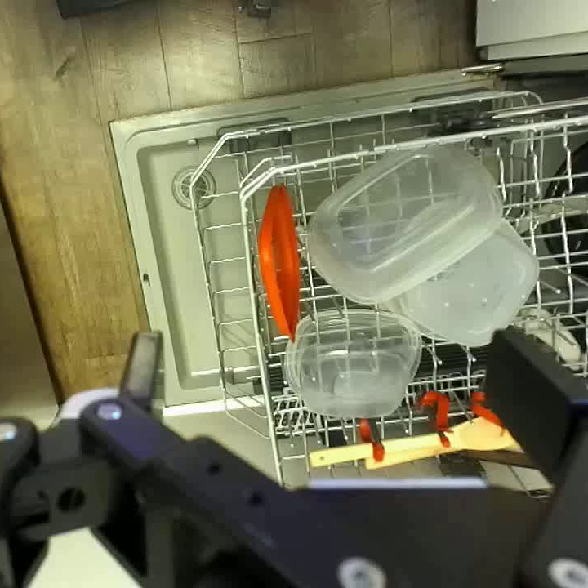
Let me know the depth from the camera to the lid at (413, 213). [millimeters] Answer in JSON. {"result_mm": 691}
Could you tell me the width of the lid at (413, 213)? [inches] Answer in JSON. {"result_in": 5.7}
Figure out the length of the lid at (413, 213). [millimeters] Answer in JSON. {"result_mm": 216}
